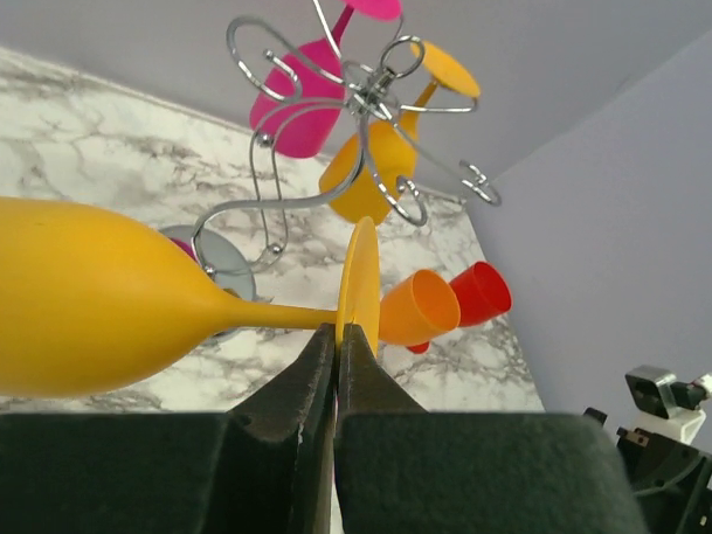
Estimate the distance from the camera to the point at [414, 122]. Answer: 428 mm
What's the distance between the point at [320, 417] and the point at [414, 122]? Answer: 391 mm
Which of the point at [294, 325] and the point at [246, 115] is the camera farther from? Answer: the point at [246, 115]
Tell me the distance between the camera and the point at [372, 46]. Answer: 652 mm
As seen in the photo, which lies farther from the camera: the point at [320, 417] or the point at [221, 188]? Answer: the point at [221, 188]
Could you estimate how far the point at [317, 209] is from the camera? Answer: 750 mm
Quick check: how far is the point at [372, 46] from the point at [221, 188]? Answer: 293 mm
